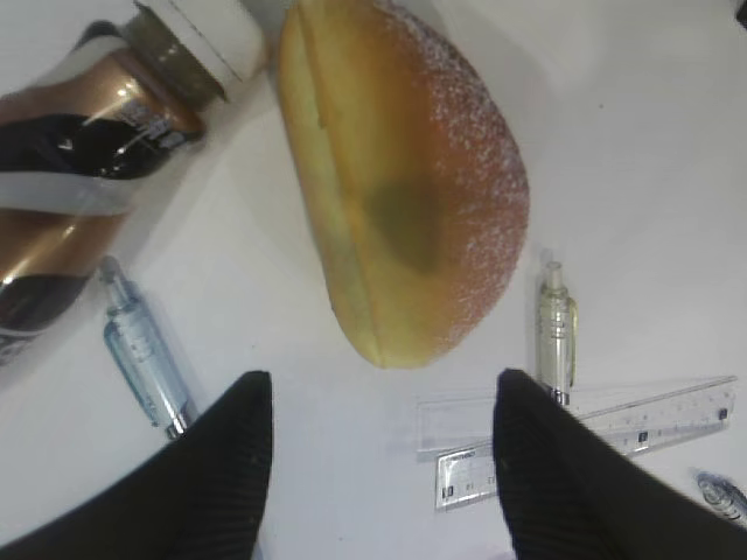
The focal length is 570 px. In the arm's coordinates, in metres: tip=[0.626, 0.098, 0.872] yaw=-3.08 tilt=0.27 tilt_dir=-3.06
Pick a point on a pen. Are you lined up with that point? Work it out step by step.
Pen: pixel (135, 344)
Going straight down, the gripper lands at: (334, 303)
Offset right in the picture: about -0.060 m
Offset up in the picture: about -0.021 m
Picture right, in the arm's axes = (cos(yaw), sin(yaw)) = (cos(-3.08), sin(-3.08)) = (-0.998, -0.062)
Picture up, in the arm's axes = (-sin(yaw), cos(yaw)) = (0.062, -0.998)
Move = offset right * picture right + offset up * picture up = -0.060 * (-0.998, -0.062) + (-0.021) * (0.062, -0.998) = (0.059, 0.025) m
Target = tip + move = (0.626, 0.098) + (0.059, 0.025) = (0.685, 0.123) m
Distance to move = sqrt(0.059^2 + 0.025^2) = 0.064 m
Lined up (within 0.02 m)? 0.064 >= 0.02, so no
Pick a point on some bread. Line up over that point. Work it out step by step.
Bread: pixel (405, 152)
Going straight down, the gripper lands at: (334, 303)
Offset right in the picture: about 0.015 m
Offset up in the picture: about 0.048 m
Picture right, in the arm's axes = (cos(yaw), sin(yaw)) = (cos(-3.08), sin(-3.08)) = (-0.998, -0.062)
Picture up, in the arm's axes = (-sin(yaw), cos(yaw)) = (0.062, -0.998)
Move = offset right * picture right + offset up * picture up = 0.015 * (-0.998, -0.062) + 0.048 * (0.062, -0.998) = (-0.012, -0.049) m
Target = tip + move = (0.626, 0.098) + (-0.012, -0.049) = (0.614, 0.049) m
Distance to move = sqrt((-0.012)^2 + (-0.049)^2) = 0.050 m
Lined up before the move (within 0.02 m)? 0.050 >= 0.02, so no
